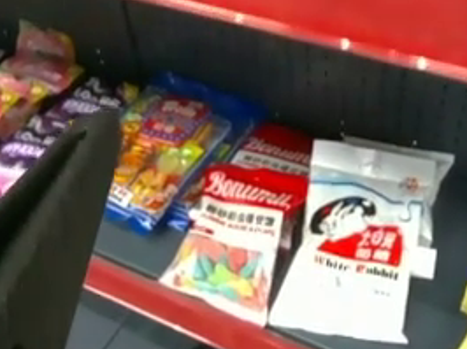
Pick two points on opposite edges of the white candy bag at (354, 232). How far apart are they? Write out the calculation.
Real span ≈ 20.9 cm
Endpoints: (337, 333), (369, 150)
Span in the image = sqrt((369 - 337)^2 + (333 - 150)^2) = 186 px
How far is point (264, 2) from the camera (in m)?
0.293
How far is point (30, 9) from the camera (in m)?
0.887
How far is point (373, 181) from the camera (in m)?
0.654
